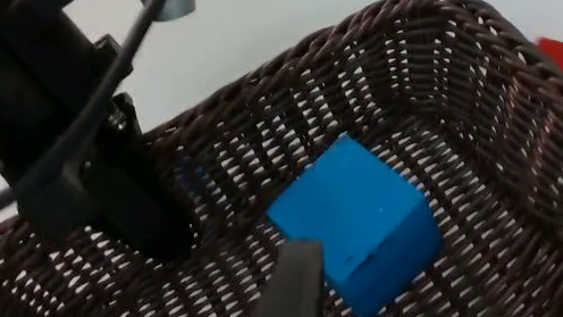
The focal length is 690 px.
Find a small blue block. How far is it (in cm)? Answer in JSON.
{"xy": [370, 219], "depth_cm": 35.6}
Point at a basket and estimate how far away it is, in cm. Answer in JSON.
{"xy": [547, 192], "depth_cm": 37.4}
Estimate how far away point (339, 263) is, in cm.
34.8
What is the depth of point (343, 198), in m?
0.365
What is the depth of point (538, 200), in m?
0.385
